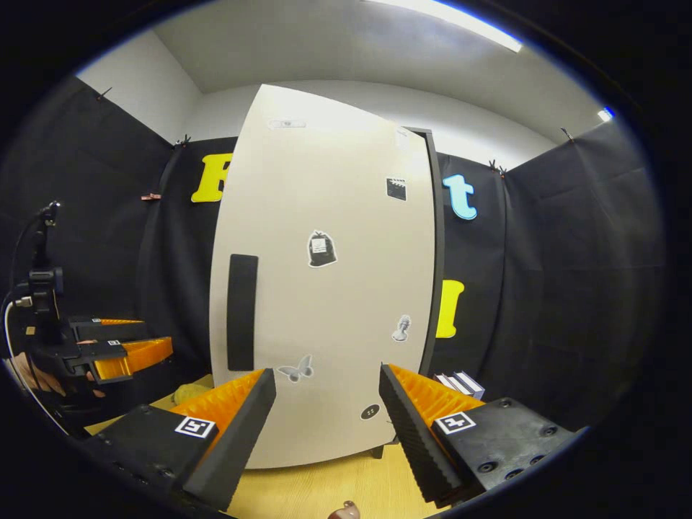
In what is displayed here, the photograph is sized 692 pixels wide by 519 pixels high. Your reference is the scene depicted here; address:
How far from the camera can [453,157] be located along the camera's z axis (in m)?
1.046

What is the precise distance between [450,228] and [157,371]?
61.79 inches

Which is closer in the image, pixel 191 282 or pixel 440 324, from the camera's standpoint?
pixel 191 282

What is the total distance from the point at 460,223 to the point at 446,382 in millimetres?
782

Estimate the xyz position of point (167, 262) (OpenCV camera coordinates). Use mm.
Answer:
(-769, 11, 784)

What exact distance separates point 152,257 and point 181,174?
0.495 m

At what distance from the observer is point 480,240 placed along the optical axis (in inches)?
38.74

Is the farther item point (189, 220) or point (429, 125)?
point (429, 125)

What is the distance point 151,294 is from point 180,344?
28.7 cm

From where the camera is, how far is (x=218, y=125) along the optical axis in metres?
1.015

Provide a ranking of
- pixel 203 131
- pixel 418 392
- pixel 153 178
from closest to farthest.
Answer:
pixel 418 392 → pixel 153 178 → pixel 203 131

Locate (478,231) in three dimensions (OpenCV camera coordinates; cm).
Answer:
(65.3, -15.9, 98.9)

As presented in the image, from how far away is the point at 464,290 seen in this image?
0.951 meters

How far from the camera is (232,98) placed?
1.081m

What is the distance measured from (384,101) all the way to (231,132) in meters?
0.983

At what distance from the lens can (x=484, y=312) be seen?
0.937 meters

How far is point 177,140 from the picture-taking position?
3.021 feet

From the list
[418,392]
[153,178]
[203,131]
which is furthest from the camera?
[203,131]

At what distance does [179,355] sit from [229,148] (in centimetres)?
112.4

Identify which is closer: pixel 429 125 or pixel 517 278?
pixel 517 278

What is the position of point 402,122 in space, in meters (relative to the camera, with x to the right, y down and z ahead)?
(0.361, -0.919, 1.126)

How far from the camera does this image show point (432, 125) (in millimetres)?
1136

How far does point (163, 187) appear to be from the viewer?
0.824 m
